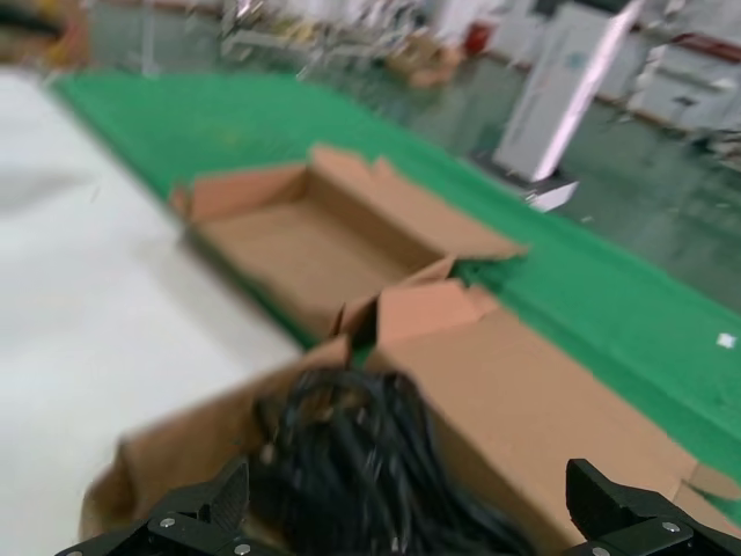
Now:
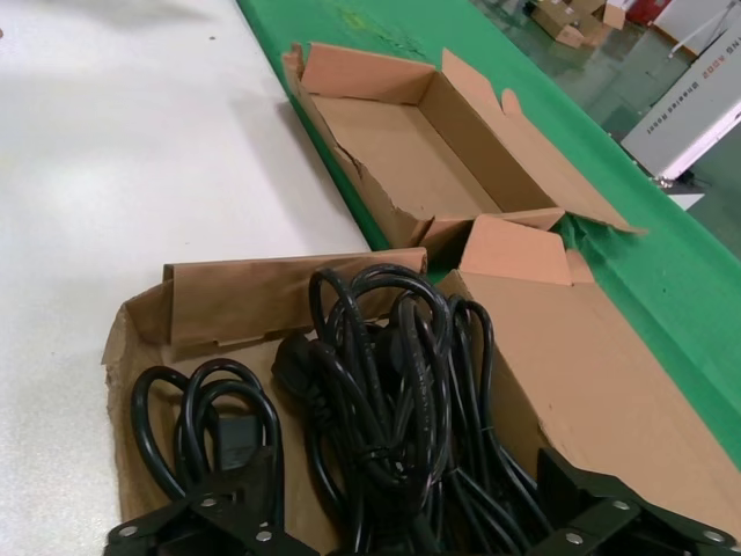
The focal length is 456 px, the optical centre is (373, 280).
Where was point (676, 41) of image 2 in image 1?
[507, 61]
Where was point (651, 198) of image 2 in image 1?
[526, 214]
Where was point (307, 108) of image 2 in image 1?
[206, 236]
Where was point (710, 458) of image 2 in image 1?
[634, 427]
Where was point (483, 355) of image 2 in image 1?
[420, 413]
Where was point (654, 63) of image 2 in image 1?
[497, 82]
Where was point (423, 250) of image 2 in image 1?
[343, 337]
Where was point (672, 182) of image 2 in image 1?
[547, 179]
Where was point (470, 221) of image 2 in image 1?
[376, 297]
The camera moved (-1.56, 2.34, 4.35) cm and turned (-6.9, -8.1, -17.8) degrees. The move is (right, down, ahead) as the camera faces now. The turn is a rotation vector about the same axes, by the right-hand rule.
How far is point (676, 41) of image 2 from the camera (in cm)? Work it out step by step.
In image 1: (507, 61)
Lens distortion: small
With the camera's turn undone = (507, 61) rotated by (6.9, 8.1, 17.8) degrees = (671, 43)
Parallax in x = 671 - 676 = -5 px, too small to triangulate
Depth ≈ 571.0 cm
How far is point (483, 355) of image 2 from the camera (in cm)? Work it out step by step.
In image 1: (420, 413)
Lens distortion: small
With the camera's turn undone = (420, 413) rotated by (6.9, 8.1, 17.8) degrees = (449, 375)
Parallax in x = 449 - 483 = -34 px
Pixels from centre = 449 - 373 = 76 px
Depth = (focal length × move right - pixels from centre × move ahead) / parallax = (456 × (-1.56) - 76 × 4.35) / (-34) = (-711.36 - 330.6) / (-34) = -1041.96 / (-34) = 30.6 cm
